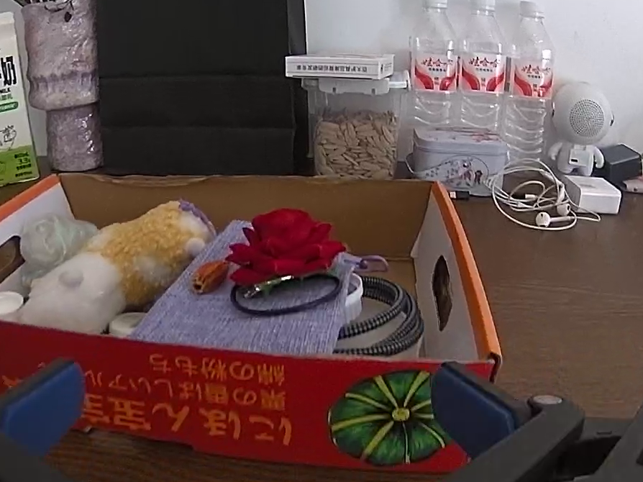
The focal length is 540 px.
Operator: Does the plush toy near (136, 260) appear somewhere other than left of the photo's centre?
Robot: no
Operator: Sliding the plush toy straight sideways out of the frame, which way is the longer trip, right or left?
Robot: right
